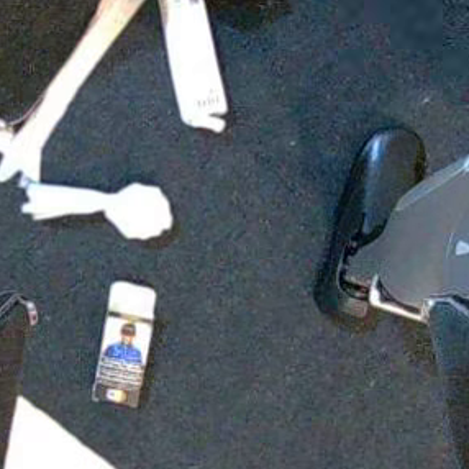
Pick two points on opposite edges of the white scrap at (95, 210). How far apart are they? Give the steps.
Actual span: about 14.5 cm
Endpoints: (21, 208), (170, 212)
Apparent span = sqrt((170 - 21)^2 + (212 - 208)^2) = 149 px
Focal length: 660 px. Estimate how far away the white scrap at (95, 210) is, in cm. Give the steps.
Distance = focal length * actual span / apparent span = 660 * 14.5 / 149 = 64.2 cm
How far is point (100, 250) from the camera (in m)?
0.66
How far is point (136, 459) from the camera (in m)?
0.69
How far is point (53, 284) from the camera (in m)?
0.66
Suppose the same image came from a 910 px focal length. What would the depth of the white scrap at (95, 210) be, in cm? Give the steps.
Distance = focal length * actual span / apparent span = 910 * 14.5 / 149 = 88.6 cm
